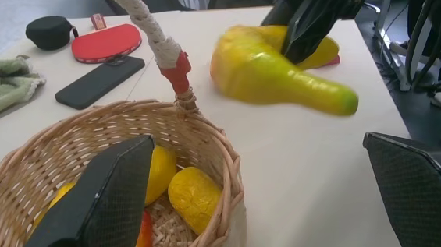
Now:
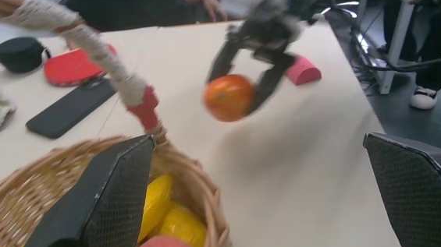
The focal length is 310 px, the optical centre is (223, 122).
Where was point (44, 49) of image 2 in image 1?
[72, 28]
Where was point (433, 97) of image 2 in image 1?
out of view
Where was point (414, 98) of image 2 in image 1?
[436, 96]
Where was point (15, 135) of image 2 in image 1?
[44, 105]
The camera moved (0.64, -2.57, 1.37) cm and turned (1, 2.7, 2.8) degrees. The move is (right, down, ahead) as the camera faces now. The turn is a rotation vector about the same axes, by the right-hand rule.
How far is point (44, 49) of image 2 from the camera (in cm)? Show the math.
Same point in image 1: (72, 28)
Lens distortion: small
With the camera's turn undone = (72, 28) rotated by (-1, -2.7, -2.8) degrees = (50, 40)
Disparity in y = 40 − 49 = -9 px, too small to triangulate
Estimated depth ≈ 74.7 cm
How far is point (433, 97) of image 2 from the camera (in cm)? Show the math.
Same point in image 1: out of view, so can't triangulate
Estimated depth ≈ 124.7 cm
